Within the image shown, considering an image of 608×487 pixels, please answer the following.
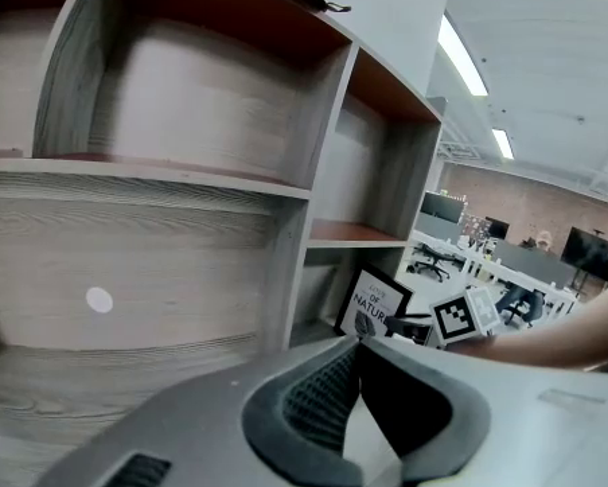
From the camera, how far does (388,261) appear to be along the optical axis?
0.45 meters

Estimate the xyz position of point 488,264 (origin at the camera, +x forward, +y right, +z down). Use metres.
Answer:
(1.533, 1.865, 0.237)

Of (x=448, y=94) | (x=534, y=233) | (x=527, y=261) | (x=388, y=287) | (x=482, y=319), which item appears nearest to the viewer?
(x=482, y=319)

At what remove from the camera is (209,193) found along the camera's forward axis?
0.32 meters

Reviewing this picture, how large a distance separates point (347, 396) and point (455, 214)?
2.58m

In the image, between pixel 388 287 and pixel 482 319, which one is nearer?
pixel 482 319

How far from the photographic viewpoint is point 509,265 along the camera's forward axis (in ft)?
4.78

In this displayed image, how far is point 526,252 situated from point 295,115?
2485mm

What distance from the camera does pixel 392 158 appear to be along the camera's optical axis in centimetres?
43.1

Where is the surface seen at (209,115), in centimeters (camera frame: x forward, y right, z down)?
(27.5, -15.1, -19.0)

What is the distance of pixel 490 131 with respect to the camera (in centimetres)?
229.4

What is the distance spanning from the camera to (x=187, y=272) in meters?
0.35

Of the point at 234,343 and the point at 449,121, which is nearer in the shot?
the point at 234,343

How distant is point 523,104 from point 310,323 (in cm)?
348.6

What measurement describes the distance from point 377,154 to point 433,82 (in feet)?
9.81

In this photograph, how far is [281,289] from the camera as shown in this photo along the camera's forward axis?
0.33m

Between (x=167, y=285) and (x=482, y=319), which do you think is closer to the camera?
(x=482, y=319)

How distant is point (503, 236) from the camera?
2838 mm

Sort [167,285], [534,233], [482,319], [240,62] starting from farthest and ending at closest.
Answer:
[534,233]
[167,285]
[240,62]
[482,319]

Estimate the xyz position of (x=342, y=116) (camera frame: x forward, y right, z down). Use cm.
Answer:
(36.6, 6.8, -25.9)

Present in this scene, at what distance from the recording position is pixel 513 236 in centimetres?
273.8

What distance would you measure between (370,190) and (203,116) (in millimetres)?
380

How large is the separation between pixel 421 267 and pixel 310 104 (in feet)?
11.45
